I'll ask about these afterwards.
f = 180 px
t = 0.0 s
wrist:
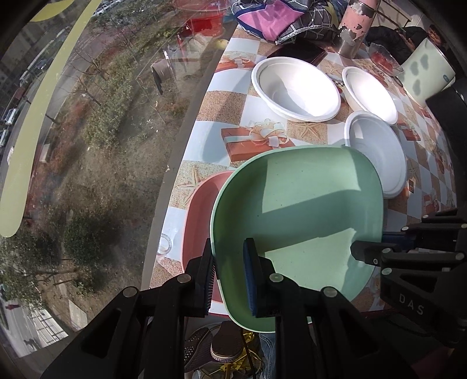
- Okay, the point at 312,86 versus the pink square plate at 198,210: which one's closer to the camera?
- I'd say the pink square plate at 198,210.
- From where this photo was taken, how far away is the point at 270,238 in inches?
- Somewhere near 5.2 inches.
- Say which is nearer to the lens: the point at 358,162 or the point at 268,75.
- The point at 358,162, by the look of it.
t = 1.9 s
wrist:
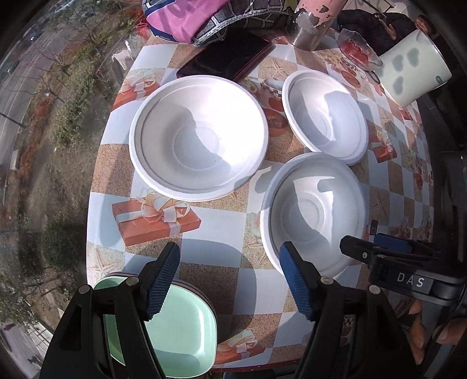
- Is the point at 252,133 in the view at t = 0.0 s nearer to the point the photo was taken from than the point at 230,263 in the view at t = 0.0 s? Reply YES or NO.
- NO
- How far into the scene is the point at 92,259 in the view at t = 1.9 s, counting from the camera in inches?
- Estimated at 6.4 inches.
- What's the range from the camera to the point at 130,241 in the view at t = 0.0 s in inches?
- Maybe 39.1 inches.
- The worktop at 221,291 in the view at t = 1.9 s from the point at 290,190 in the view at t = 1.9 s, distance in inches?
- Roughly 5.4 inches.
